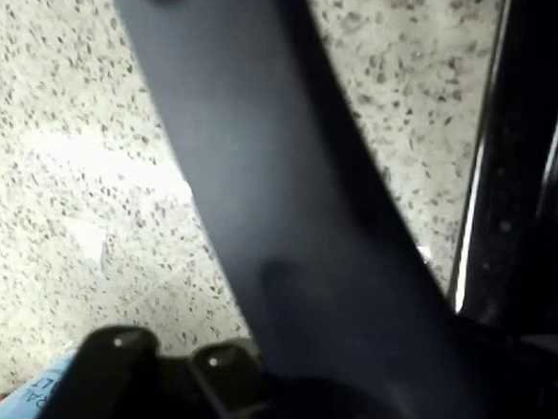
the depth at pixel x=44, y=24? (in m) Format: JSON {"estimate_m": 0.302}
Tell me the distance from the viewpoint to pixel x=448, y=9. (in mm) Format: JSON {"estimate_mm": 214}
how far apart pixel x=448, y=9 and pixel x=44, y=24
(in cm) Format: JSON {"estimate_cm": 17.5}
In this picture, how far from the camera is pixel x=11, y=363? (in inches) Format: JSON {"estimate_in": 17.5}
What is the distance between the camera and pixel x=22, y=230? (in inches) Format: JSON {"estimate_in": 14.8}
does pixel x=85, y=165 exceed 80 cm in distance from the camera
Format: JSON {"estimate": false}
